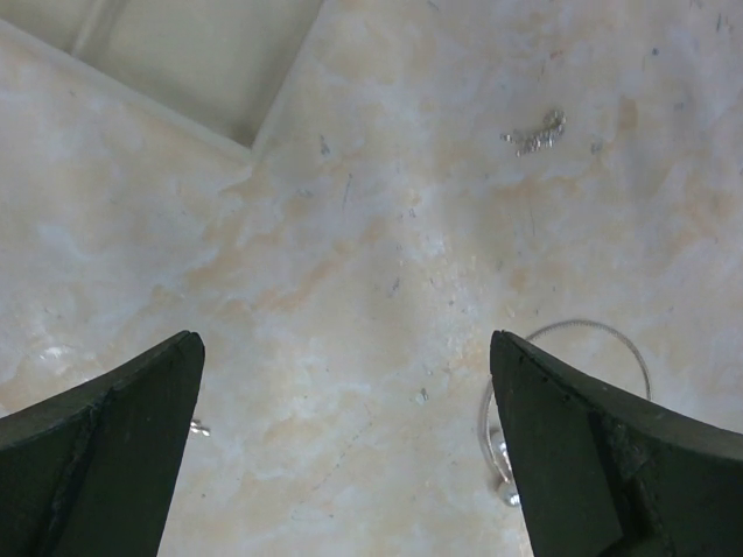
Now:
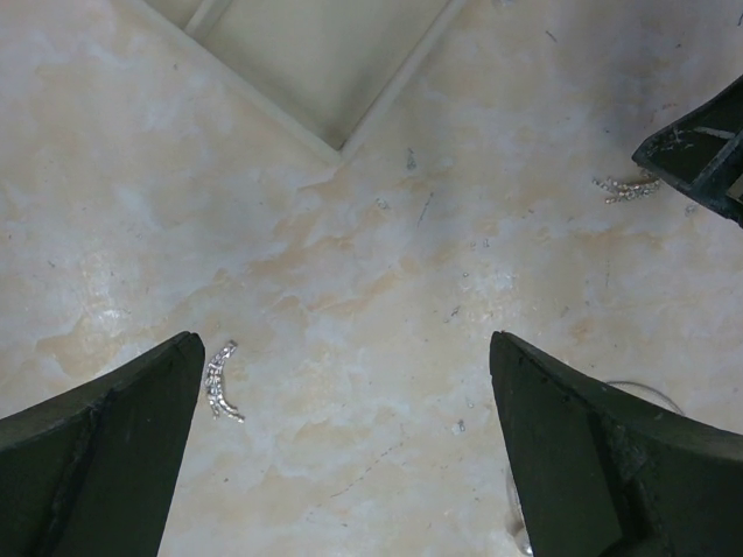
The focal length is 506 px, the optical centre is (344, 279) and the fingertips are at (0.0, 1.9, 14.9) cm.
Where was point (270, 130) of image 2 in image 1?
[179, 139]
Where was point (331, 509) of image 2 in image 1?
[315, 503]
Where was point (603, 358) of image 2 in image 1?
[545, 302]
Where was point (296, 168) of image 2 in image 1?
[212, 172]
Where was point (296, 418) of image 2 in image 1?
[262, 420]
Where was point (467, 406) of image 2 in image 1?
[426, 374]
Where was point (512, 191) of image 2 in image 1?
[427, 159]
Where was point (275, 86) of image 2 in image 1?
[175, 95]
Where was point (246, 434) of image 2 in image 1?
[215, 445]
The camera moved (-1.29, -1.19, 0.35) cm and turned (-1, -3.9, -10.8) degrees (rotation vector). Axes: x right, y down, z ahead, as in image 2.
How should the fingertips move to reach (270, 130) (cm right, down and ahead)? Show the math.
In image 1: (179, 139)
Lens distortion: small
With the camera's turn undone = (179, 139) rotated by (1, 3.9, 10.8) degrees = (245, 107)
Shift in x = 245 - 270 = -25 px
Pixels from centre = 245 - 344 = -99 px
Depth = (focal length * move right - pixels from centre * move ahead) / shift = (506 * (-1.29) - (-99) * 0.35) / (-25) = (-652.74 - (-34.65)) / (-25) = -618.09 / (-25) = 24.7 cm
Right of the camera = (x - centre x) * depth / focal length = (270 - 344) * 24.7 / 506 = -3.6 cm
Down from the camera = (y - centre y) * depth / focal length = (130 - 279) * 24.7 / 506 = -7.3 cm
From the fingertips = (right, down, depth) - fingertips = (-3.6, -7.3, 24.7) - (0.0, 1.9, 14.9) = (-3.6, -9.2, 9.8) cm
Would closing now pinch that exact spot? no
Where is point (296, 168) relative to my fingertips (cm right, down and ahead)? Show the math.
In image 1: (212, 172)
Lens distortion: small
With the camera's turn undone = (212, 172) rotated by (1, 3.9, 10.8) degrees = (270, 145)
Shift in x = 270 - 296 = -26 px
Pixels from centre = 270 - 344 = -74 px
Depth = (focal length * move right - pixels from centre * move ahead) / shift = (506 * (-1.29) - (-74) * 0.35) / (-26) = (-652.74 - (-25.9)) / (-26) = -626.84 / (-26) = 24.1 cm
Right of the camera = (x - centre x) * depth / focal length = (296 - 344) * 24.1 / 506 = -2.3 cm
Down from the camera = (y - centre y) * depth / focal length = (168 - 279) * 24.1 / 506 = -5.3 cm
From the fingertips = (right, down, depth) - fingertips = (-2.3, -5.3, 24.1) - (0.0, 1.9, 14.9) = (-2.3, -7.2, 9.2) cm
Would closing now pinch that exact spot? no
